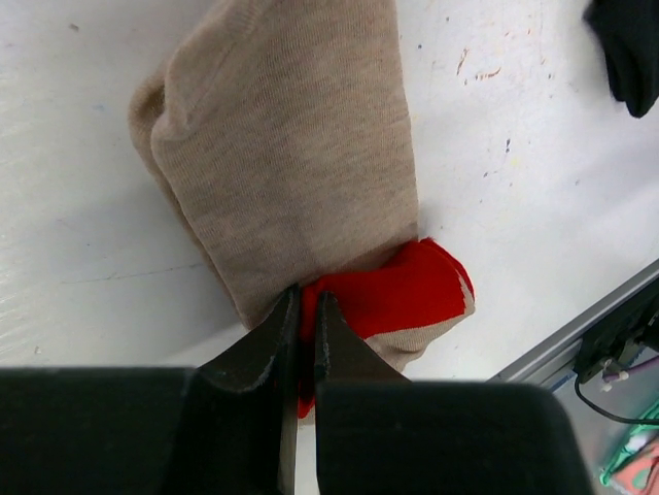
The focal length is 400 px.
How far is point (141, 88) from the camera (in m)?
0.098
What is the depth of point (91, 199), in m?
0.106
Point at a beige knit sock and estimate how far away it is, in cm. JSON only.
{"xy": [271, 126], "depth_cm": 11.2}
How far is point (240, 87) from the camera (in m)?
0.102
